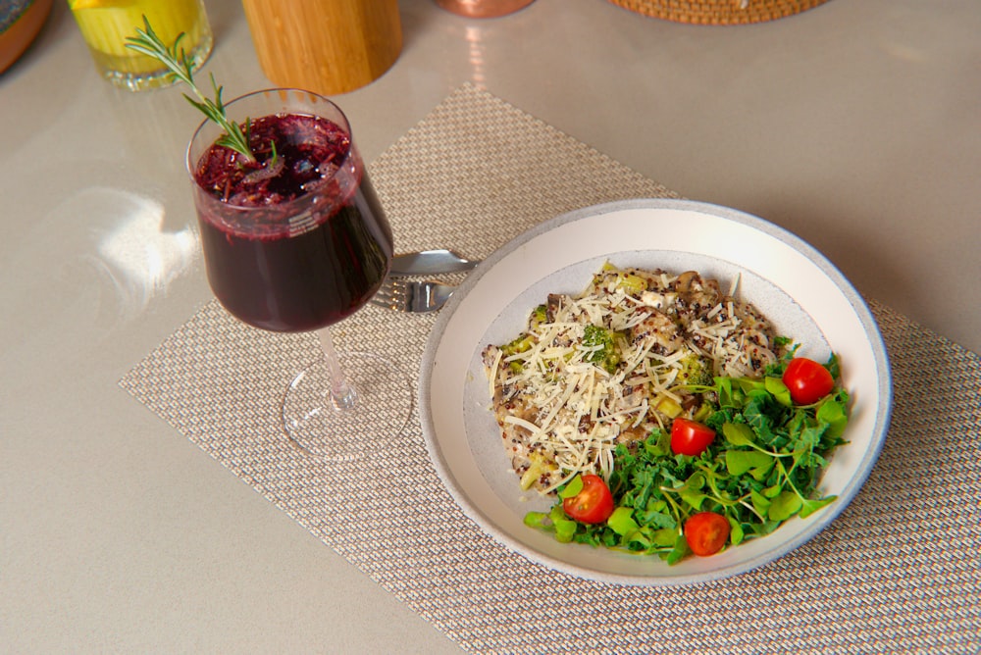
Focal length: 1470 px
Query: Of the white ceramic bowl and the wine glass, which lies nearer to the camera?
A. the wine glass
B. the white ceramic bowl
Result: A.
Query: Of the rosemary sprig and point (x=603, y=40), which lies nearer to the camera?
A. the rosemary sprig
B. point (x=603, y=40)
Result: A.
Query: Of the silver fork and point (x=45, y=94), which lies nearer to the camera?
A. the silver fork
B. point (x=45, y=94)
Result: A.
